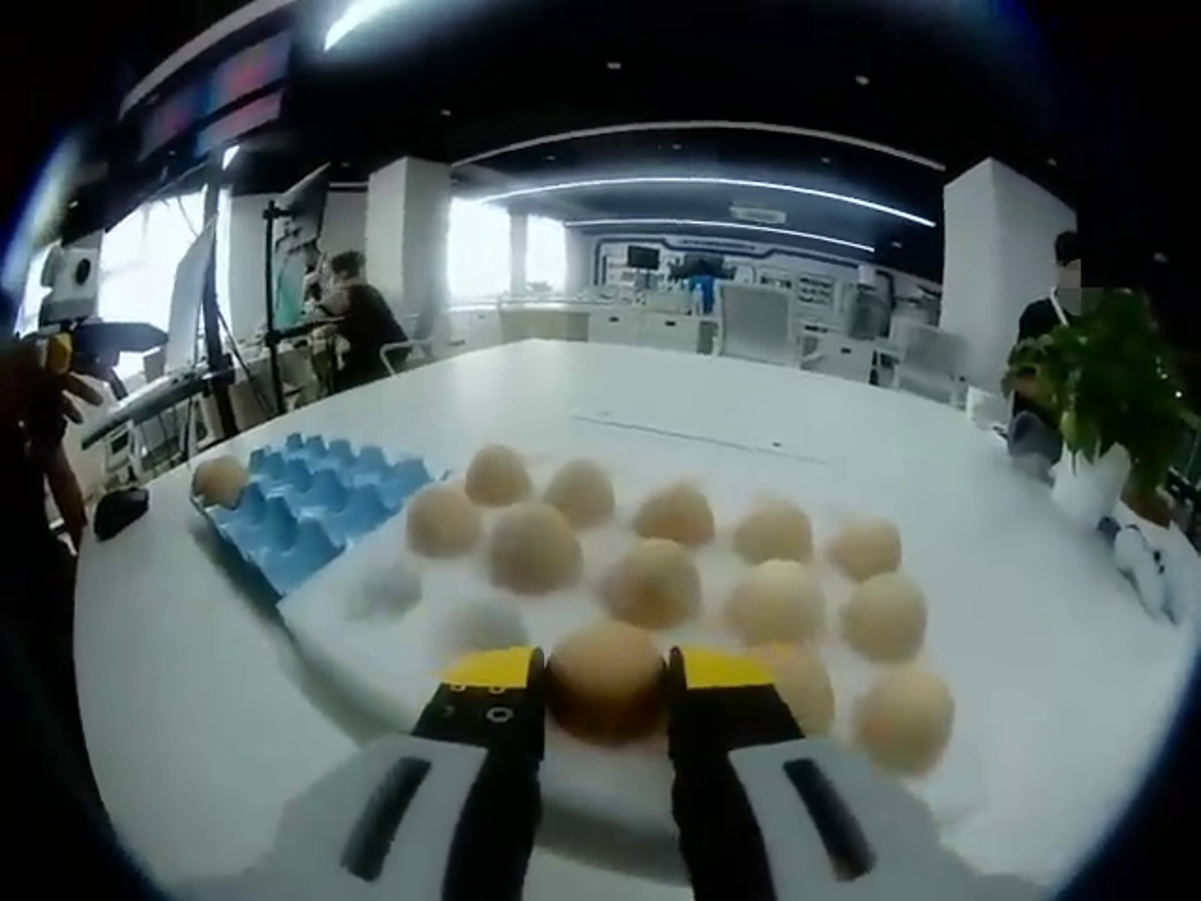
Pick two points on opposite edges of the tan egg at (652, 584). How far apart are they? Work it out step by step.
Physical span: about 3.9 cm
Edges: (603, 584), (699, 584)
Apparent span = 699 - 603 = 96 px
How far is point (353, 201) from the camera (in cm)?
328.7
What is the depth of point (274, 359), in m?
1.262
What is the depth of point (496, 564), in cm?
16.7
